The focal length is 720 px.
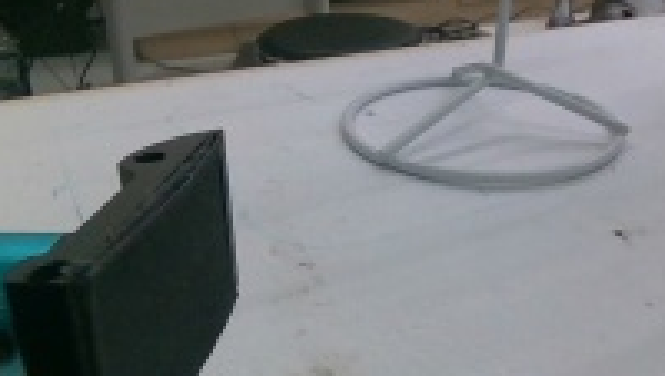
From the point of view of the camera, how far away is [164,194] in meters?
0.08

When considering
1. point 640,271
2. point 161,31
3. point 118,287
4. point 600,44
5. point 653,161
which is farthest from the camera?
point 161,31

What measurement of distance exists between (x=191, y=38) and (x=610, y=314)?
1.97 metres

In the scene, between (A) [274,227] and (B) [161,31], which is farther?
(B) [161,31]

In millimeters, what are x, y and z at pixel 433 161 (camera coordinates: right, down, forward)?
(47, -12, 325)

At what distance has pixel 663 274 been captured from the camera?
237 mm

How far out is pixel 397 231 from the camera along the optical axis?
0.894 feet

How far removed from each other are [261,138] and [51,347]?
289mm

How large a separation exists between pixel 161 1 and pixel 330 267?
1833 mm

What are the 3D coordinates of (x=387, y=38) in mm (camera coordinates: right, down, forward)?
(105, -279, 1331)

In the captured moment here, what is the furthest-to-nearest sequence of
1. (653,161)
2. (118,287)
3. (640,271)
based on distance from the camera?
1. (653,161)
2. (640,271)
3. (118,287)

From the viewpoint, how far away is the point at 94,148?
34.8 centimetres

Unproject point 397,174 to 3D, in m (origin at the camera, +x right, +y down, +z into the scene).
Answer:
(0.029, -0.006, 0.315)

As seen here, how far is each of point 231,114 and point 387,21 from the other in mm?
1097

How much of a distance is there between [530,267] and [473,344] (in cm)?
4.6

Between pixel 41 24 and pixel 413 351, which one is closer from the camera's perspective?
pixel 413 351

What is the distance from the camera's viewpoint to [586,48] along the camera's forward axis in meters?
0.49

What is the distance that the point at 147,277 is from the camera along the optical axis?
77mm

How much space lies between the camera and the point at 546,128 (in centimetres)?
35.6

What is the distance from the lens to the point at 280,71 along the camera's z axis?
0.45 meters

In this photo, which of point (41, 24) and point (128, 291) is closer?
point (128, 291)

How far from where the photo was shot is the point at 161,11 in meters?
1.96

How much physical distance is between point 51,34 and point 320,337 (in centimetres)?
262.8
